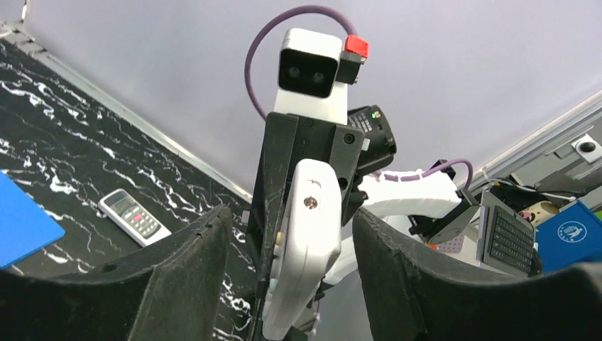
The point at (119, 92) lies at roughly 30 inches from the camera.
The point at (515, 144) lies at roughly 28 inches from the camera.
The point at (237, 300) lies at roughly 24 inches from the camera.
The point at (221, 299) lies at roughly 23 inches from the camera.
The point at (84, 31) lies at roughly 27 inches from the camera.
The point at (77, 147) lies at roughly 23 inches from the camera.
